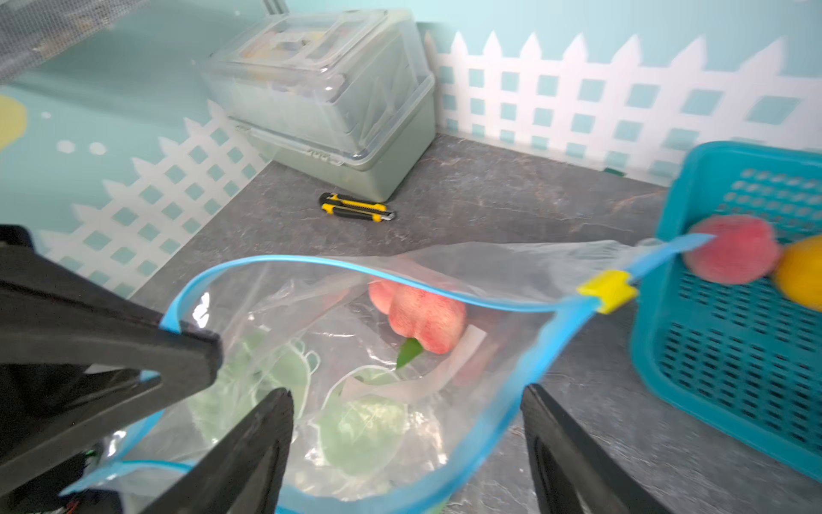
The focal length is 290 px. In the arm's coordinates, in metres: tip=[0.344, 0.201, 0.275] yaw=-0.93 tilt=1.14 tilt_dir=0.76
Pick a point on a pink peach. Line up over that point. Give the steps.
Pink peach: pixel (422, 320)
Where the gripper would land: (468, 464)
Error right in the image ≈ -0.031 m
Error up in the image ≈ 0.121 m
Image right, in the arm's axes = (cos(yaw), sin(yaw)) = (cos(-0.93), sin(-0.93)) = (0.598, -0.802)
Image up, in the arm's axes = (-sin(yaw), cos(yaw)) = (0.802, 0.598)
Move = error right * image right + error up * image up = -0.031 * (0.598, -0.802) + 0.121 * (0.802, 0.598) = (0.079, 0.097) m
Target = tip + move = (0.344, 0.201) + (0.079, 0.097) = (0.423, 0.298) m
Distance to move = sqrt(0.079^2 + 0.097^2) = 0.125 m
Lined up to begin with (within 0.02 m)? 0.125 >= 0.02, so no
